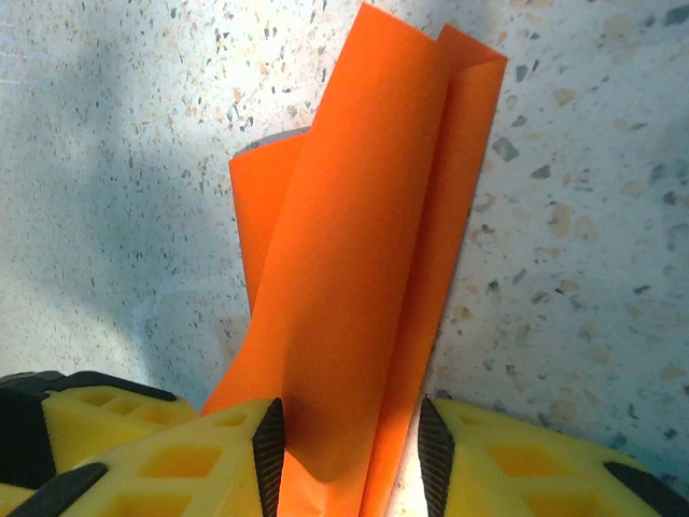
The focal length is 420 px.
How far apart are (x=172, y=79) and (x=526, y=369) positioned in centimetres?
14.0

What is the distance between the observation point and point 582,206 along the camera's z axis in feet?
0.22

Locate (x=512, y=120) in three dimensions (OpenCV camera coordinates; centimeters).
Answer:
(2.9, -2.5, 7.3)

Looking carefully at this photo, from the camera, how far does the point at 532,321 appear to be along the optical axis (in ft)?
0.25

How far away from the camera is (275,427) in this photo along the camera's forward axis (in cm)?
8.5

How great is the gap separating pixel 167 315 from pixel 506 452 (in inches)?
5.60

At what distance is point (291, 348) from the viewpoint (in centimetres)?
9.6

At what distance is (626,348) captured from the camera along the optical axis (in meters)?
0.07

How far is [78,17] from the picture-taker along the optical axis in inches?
7.34

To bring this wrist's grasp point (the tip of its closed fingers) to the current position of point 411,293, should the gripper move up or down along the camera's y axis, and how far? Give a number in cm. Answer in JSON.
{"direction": "up", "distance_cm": 2.8}

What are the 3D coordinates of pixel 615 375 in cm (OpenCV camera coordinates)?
(4.4, 1.9, 6.9)

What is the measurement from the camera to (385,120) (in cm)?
7.8

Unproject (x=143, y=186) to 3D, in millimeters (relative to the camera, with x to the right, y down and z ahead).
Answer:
(-81, -31, 168)

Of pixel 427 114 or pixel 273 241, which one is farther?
pixel 273 241

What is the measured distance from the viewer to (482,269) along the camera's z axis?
0.08 m

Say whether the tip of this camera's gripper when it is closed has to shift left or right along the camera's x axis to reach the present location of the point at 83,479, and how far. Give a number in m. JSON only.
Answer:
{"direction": "left", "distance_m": 0.039}

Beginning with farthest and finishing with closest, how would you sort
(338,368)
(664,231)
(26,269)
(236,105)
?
(26,269)
(236,105)
(338,368)
(664,231)

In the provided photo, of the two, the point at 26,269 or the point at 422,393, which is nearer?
the point at 422,393

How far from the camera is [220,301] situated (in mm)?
143

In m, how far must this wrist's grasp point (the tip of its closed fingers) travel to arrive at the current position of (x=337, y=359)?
0.01

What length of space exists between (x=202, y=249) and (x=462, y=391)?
0.10 m

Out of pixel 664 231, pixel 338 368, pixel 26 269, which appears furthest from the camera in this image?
pixel 26 269

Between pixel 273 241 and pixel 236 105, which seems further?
pixel 236 105

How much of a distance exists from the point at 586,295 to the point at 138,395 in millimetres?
138

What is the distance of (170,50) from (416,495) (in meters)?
0.15

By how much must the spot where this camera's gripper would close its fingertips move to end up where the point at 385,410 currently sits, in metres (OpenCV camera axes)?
(0.008, -0.001, 0.002)

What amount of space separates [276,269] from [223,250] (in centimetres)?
4.7
